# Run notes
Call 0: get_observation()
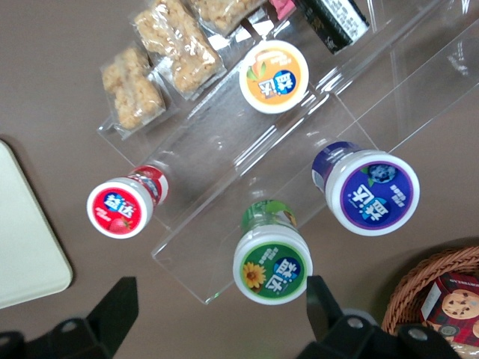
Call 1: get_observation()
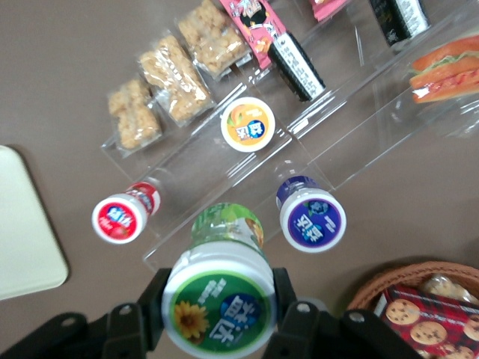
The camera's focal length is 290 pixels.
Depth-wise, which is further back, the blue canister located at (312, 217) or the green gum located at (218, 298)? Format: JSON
{"result": "blue canister"}
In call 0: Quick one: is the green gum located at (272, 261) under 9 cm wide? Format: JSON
{"result": true}
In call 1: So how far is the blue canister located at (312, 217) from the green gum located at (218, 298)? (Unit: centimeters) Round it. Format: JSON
{"result_cm": 14}
